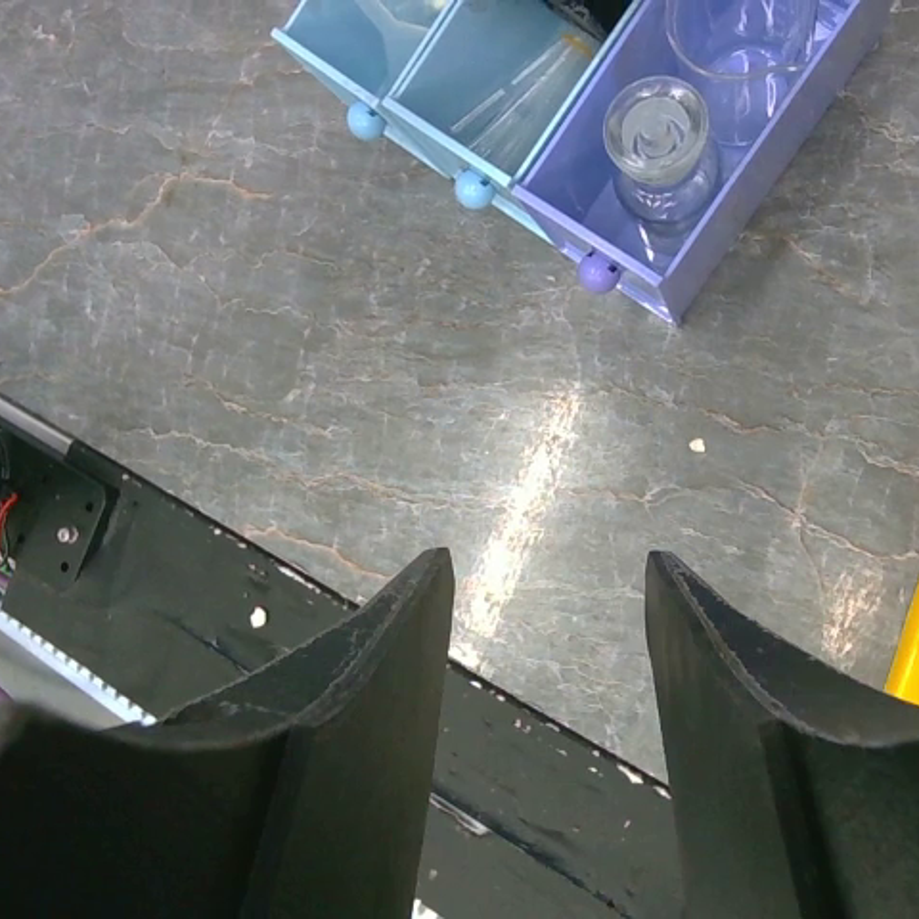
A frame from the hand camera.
Measured from the fingertips, the blue three-compartment tray at (720, 223) is 8.3 inches away.
